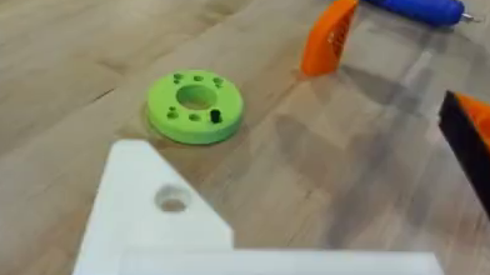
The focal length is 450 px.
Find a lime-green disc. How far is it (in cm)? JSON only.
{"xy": [196, 105], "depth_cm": 43.3}
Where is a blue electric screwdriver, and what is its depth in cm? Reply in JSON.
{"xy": [418, 3], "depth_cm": 61.8}
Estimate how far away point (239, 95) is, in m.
0.426
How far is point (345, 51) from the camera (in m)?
0.556
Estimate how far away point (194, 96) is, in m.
0.435
